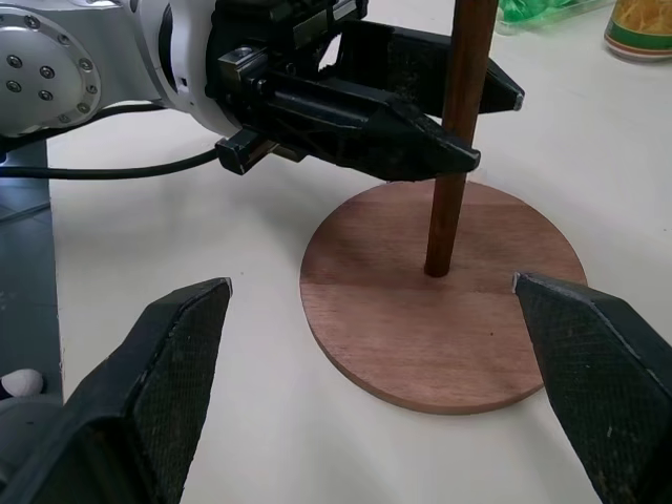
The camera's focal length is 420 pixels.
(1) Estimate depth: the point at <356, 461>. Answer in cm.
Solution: 17.3
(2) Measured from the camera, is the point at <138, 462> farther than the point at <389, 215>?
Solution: No.
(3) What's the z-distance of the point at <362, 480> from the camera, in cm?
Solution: 16.8
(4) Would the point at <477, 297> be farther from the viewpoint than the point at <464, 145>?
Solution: Yes.
